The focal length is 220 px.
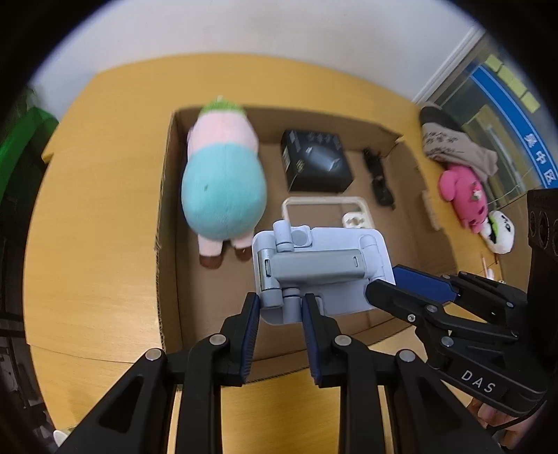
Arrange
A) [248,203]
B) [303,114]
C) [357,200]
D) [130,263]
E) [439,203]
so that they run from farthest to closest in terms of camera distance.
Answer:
[439,203] → [357,200] → [303,114] → [130,263] → [248,203]

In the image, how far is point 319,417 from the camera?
221 mm

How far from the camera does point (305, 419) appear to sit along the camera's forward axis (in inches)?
8.50

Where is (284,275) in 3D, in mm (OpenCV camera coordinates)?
(3, 19, 116)

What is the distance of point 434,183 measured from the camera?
0.47 m

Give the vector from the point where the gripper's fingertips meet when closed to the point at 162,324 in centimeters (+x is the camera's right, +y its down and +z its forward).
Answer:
(-9.8, 3.6, 2.0)

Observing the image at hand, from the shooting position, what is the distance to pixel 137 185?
0.26 m

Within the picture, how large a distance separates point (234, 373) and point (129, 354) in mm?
234

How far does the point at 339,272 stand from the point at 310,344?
0.05 m

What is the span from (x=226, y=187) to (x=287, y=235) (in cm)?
8.6

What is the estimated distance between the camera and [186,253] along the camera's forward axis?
0.814 feet

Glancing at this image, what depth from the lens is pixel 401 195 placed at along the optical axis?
1.255 ft

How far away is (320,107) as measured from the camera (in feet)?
1.42

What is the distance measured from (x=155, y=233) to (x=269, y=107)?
244 mm

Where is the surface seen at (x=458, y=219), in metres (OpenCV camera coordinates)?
(0.516, -0.060, 0.456)

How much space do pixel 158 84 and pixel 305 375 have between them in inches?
25.20

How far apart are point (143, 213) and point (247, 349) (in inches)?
10.33

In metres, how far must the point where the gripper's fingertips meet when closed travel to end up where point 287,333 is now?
0.14

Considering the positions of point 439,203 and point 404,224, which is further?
point 439,203

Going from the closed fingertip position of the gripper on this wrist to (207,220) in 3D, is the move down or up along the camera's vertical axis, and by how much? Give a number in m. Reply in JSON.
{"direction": "up", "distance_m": 0.053}

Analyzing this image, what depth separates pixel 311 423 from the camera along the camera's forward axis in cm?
21.5

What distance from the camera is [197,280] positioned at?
9.55 inches

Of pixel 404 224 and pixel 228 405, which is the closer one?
pixel 228 405

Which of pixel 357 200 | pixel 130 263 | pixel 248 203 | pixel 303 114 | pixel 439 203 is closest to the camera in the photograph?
pixel 248 203

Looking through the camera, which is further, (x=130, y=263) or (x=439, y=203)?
(x=439, y=203)

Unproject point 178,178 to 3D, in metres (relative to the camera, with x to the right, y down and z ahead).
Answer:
(-0.138, -0.084, 0.261)

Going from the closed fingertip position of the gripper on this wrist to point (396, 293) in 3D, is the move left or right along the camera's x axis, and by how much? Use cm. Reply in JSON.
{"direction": "right", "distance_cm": 7.2}
